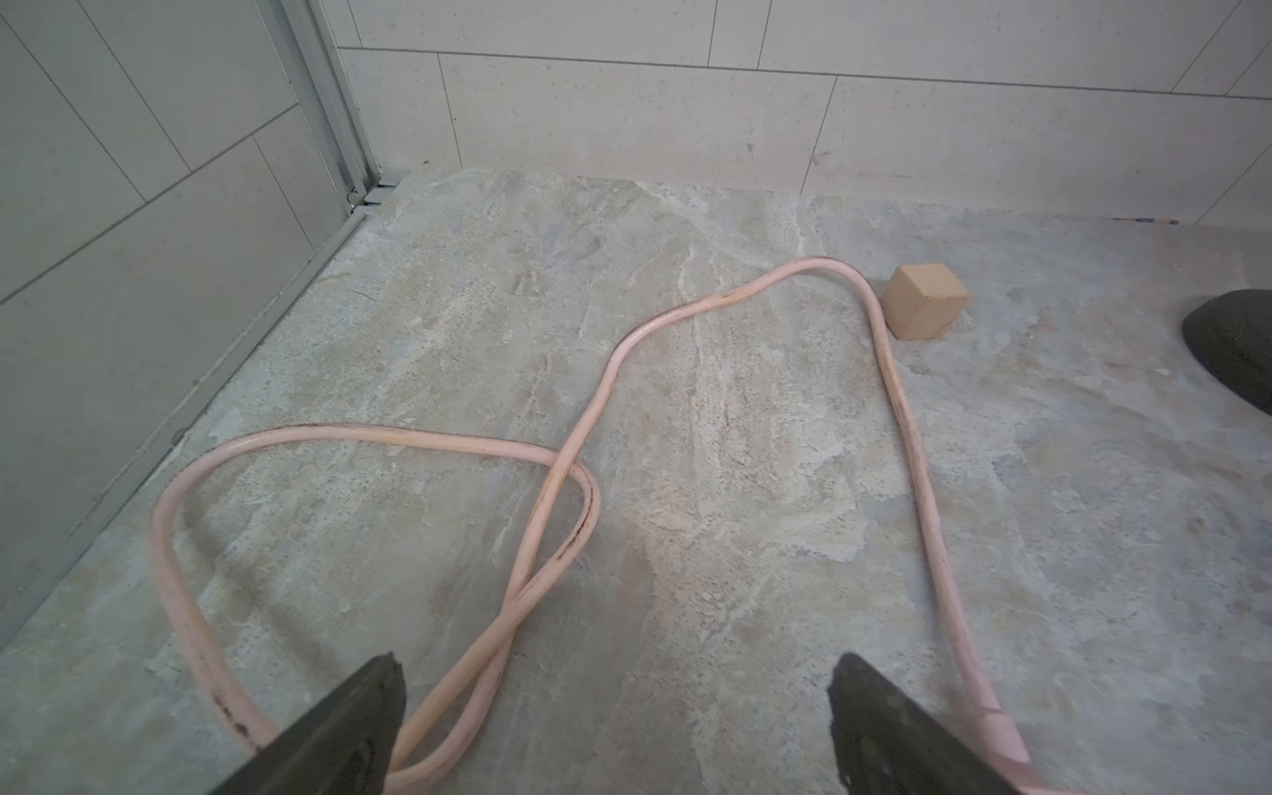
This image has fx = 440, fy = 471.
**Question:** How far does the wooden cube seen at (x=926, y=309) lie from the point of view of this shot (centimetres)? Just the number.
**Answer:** 24.6

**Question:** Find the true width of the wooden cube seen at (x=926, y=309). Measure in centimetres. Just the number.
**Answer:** 4.2

